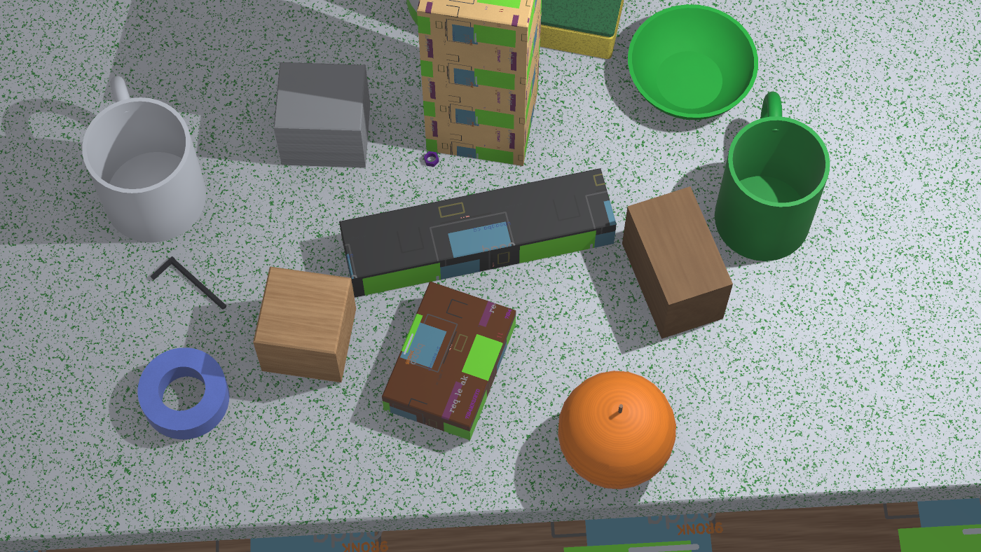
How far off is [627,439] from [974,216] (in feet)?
1.082

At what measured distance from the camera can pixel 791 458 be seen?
1312mm

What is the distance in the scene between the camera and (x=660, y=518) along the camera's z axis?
1979 millimetres

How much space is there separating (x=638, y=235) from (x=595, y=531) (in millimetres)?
717

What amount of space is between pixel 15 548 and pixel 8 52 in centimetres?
37.7

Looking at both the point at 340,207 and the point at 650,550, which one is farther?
the point at 650,550

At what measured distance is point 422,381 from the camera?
4.280 feet

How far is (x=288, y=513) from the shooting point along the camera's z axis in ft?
4.255

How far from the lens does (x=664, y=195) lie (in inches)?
52.15

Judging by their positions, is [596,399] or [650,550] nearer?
[596,399]

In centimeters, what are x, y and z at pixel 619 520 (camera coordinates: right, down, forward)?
(13.2, 25.1, 197.8)

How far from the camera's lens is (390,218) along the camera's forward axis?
4.421 ft

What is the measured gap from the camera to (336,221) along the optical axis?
1.385 meters

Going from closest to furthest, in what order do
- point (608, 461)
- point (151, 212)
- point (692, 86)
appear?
1. point (608, 461)
2. point (151, 212)
3. point (692, 86)

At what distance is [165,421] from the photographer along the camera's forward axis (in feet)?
4.276

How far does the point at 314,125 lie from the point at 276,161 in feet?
0.219

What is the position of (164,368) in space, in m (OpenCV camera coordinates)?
(-0.223, 0.063, 1.319)
